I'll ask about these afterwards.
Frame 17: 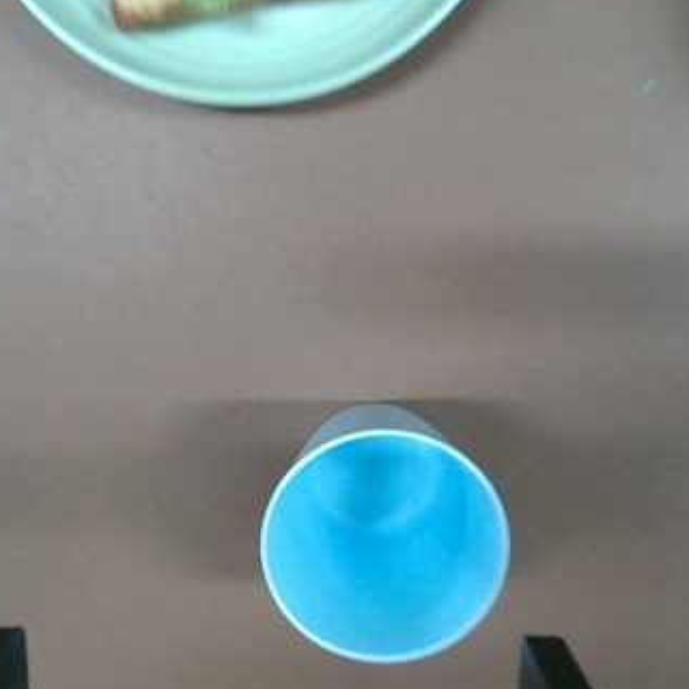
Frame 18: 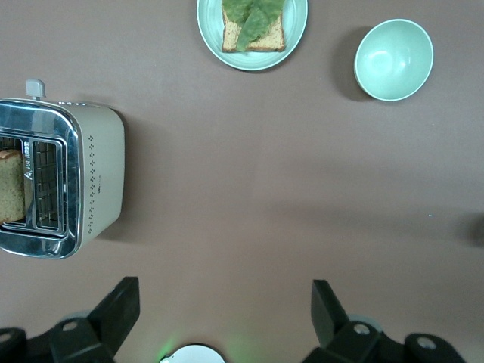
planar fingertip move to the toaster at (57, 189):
283 millimeters left / 29 millimeters up
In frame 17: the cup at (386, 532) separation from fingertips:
182 millimeters
